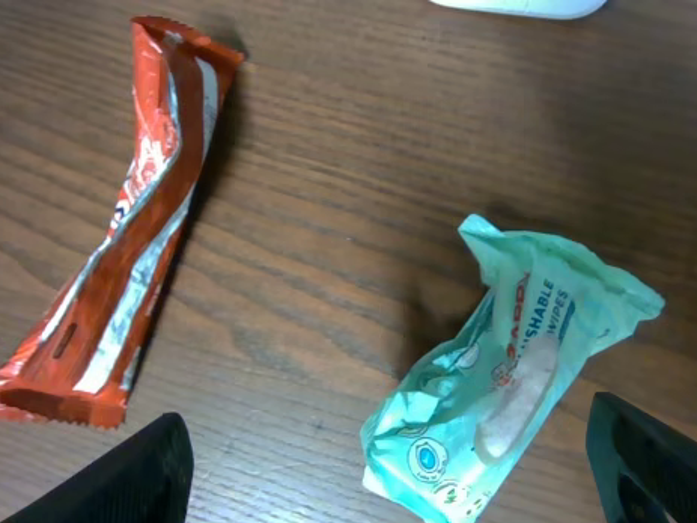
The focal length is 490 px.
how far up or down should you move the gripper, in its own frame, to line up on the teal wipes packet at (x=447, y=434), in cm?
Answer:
4.6cm down.
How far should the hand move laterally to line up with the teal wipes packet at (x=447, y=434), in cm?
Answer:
2.4cm right.
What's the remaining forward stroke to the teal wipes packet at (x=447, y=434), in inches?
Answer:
About 2.1in.
